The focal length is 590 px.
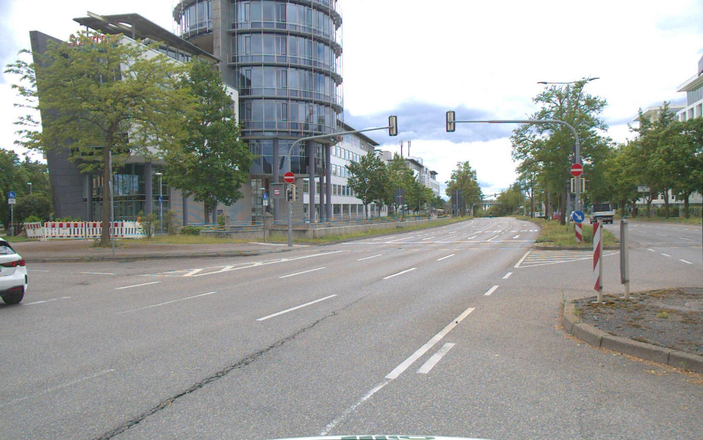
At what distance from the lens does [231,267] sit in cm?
2066

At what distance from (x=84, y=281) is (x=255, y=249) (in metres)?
13.1

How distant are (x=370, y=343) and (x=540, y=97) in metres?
43.7

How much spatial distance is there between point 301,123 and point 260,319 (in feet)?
191

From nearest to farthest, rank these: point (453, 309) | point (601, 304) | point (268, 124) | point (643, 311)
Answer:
point (643, 311), point (601, 304), point (453, 309), point (268, 124)

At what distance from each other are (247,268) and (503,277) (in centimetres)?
907

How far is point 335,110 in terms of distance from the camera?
73.6 metres

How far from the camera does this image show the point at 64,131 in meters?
29.6

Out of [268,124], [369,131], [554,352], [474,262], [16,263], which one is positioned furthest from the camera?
[268,124]

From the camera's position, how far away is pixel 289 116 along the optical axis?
219ft

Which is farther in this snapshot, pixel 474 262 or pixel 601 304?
pixel 474 262

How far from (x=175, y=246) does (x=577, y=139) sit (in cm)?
2417

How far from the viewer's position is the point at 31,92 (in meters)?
27.4

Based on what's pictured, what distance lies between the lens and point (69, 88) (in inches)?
1121

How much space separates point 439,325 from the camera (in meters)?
8.68

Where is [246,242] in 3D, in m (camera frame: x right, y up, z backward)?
(-6.39, -1.42, -34.20)

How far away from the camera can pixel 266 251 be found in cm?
2866

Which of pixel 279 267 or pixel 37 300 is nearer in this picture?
pixel 37 300

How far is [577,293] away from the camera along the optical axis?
37.7 ft

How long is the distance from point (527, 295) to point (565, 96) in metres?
39.2

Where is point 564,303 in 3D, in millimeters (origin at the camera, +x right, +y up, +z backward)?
(3604, -1437, -10297)

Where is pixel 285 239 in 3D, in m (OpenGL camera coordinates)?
(-4.42, -1.35, -36.13)
